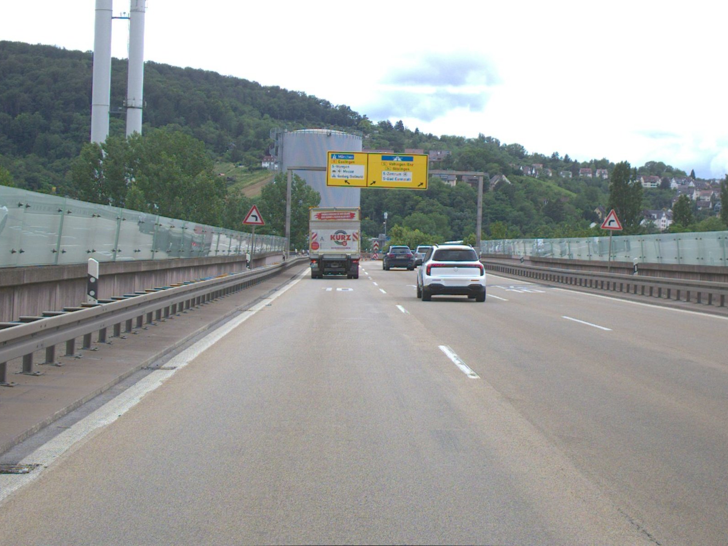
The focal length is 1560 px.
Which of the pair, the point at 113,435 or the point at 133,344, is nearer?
the point at 113,435

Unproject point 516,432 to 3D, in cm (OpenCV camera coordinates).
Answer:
(129, 134, 1321)

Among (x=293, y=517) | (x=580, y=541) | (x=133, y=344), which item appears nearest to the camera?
(x=580, y=541)

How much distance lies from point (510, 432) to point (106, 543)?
5.76 meters

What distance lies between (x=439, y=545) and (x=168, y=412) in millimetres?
6755

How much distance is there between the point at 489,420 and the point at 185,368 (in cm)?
648

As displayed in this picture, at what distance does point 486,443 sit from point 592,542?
13.8 ft

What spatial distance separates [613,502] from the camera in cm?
958

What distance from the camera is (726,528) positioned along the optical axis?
8.67 meters

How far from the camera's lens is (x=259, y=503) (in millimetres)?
9356

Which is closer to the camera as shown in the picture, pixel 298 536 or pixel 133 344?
pixel 298 536

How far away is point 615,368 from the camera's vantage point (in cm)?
2045

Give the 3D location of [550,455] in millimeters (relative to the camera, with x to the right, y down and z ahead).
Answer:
(1407, 1364, 11763)

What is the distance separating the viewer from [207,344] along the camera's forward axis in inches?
972

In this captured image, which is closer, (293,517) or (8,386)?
(293,517)

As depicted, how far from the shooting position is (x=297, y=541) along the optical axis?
26.8 ft

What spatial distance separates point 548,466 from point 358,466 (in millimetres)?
1352

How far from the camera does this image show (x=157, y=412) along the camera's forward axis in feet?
47.5

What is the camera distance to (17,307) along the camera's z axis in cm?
1971

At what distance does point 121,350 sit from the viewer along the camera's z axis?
21.4 metres

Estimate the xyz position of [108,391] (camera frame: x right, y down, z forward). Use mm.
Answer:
(-2583, 1191, 15800)

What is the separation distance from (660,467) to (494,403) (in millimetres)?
4587

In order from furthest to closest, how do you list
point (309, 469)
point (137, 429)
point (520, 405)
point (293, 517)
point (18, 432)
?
point (520, 405), point (137, 429), point (18, 432), point (309, 469), point (293, 517)
